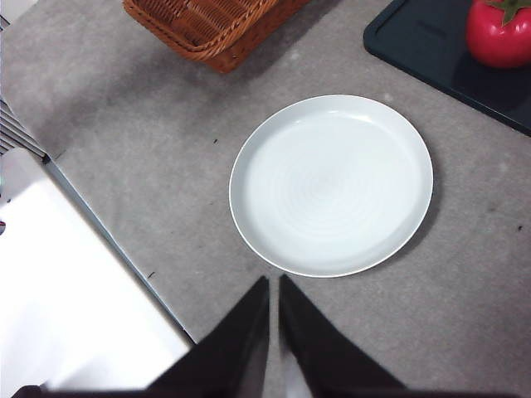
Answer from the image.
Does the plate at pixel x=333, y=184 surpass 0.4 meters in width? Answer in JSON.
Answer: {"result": false}
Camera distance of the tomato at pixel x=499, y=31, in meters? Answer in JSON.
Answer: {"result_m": 0.316}
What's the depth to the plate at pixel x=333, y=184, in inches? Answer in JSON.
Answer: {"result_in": 14.0}
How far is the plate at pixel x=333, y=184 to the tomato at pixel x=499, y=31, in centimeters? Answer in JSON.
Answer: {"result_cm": 19.0}
